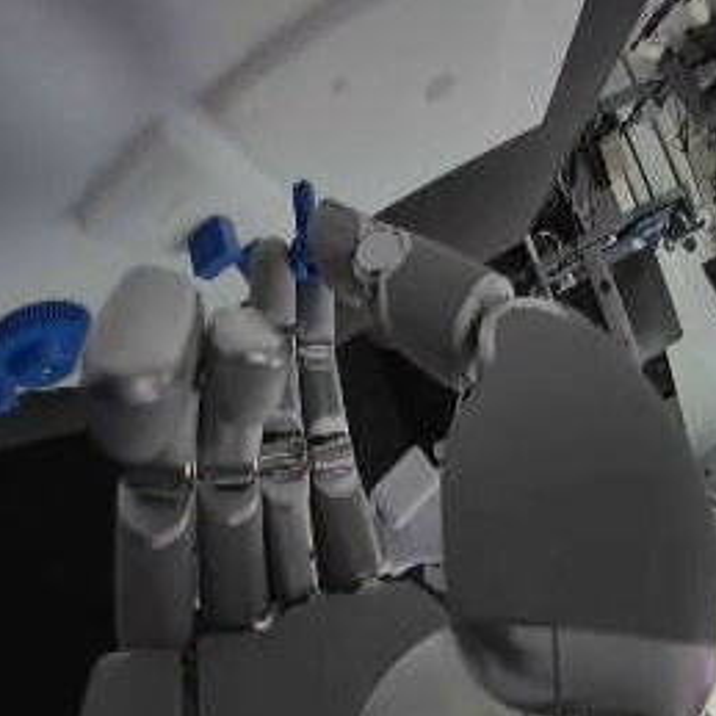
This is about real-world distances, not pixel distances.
point-to-point distance the point at (565, 48)–the point at (172, 98) ... 20 cm
closer one (the point at (186, 252), the point at (689, 277)) ... the point at (186, 252)
the point at (131, 48) observed depth ... 8 cm
